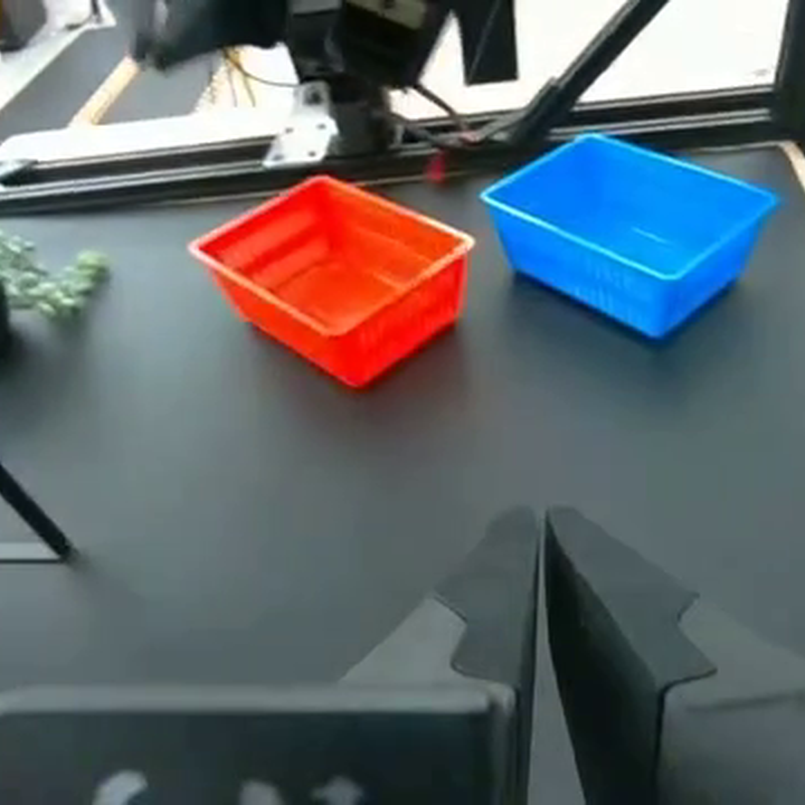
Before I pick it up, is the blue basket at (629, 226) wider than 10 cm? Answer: Yes.
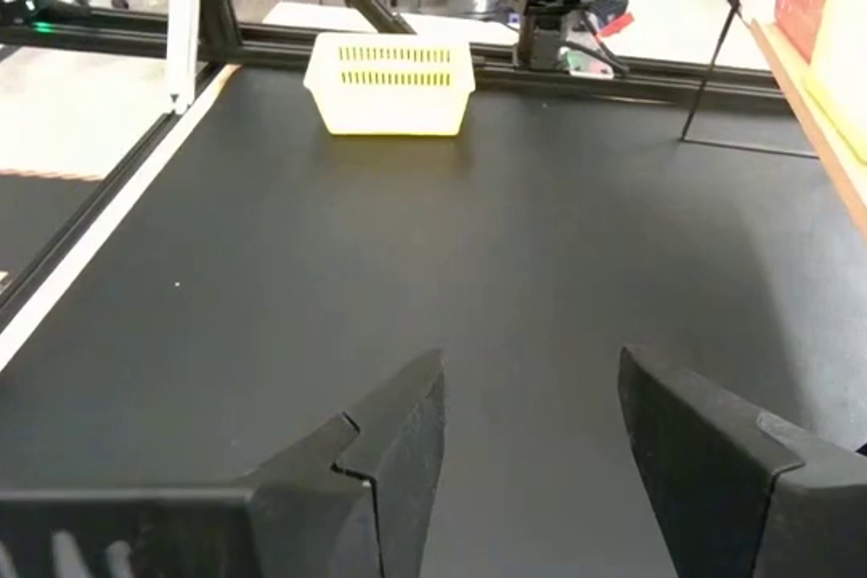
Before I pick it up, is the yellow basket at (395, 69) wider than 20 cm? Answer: No.
